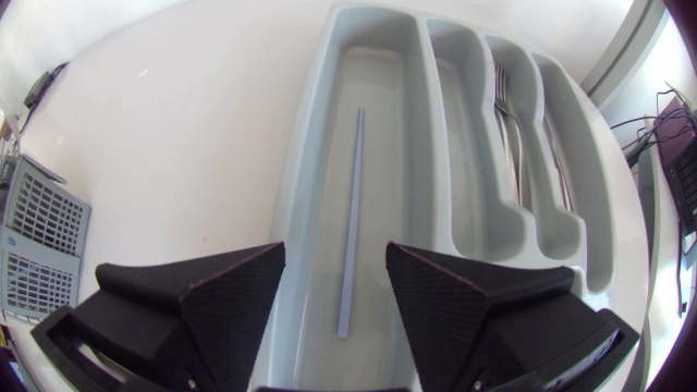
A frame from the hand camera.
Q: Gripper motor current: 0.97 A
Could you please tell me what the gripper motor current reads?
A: 0.97 A
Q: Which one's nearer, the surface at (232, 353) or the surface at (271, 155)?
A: The surface at (232, 353) is in front.
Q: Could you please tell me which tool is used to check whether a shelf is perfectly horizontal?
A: A spirit level
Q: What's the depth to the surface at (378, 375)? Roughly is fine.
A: Approximately 12 cm.
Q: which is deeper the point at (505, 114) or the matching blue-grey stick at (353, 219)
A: That would be the point at (505, 114).
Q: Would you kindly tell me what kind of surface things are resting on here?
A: They are resting on a smooth white surface, which looks like a tabletop.
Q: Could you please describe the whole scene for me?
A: A grey cutlery tray with several compartments sits in view, with a slim blue-grey stick in its widest visible compartment and some metal utensils in the narrower ones. Two dark gripper fingers reach in from the bottom of the photo. A grey lattice-sided basket is at the left edge, and there are dark cables at the right.
